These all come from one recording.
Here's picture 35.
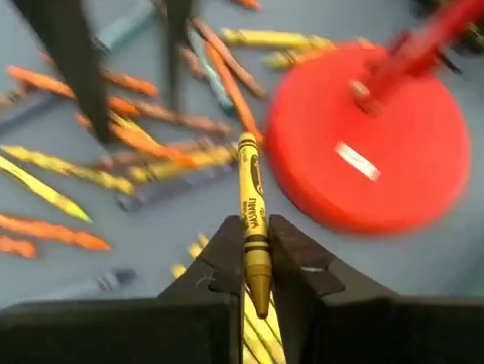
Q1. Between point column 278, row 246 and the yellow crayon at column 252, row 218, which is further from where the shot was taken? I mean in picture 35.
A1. the yellow crayon at column 252, row 218

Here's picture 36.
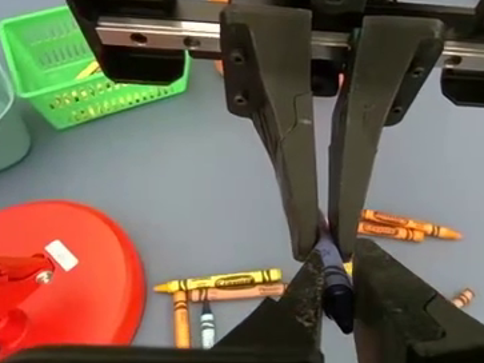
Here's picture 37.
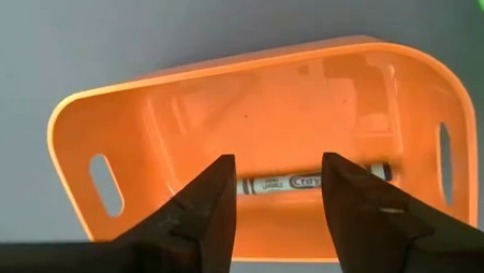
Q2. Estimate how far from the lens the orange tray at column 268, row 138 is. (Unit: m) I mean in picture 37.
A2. 0.181 m

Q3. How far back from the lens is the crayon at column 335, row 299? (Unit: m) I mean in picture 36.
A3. 0.087 m

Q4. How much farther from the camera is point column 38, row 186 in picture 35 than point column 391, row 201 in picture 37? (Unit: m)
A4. 0.135 m

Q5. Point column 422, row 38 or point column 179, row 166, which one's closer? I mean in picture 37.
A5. point column 422, row 38

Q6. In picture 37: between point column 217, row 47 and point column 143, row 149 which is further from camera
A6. point column 143, row 149

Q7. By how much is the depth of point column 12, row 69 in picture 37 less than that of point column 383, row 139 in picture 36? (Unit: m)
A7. 0.190 m

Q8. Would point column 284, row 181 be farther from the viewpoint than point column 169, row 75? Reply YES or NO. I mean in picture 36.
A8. NO

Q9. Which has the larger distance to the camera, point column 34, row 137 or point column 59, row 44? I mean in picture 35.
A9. point column 34, row 137

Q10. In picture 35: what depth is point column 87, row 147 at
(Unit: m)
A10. 0.226 m

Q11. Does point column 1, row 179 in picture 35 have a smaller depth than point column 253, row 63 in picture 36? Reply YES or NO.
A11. NO

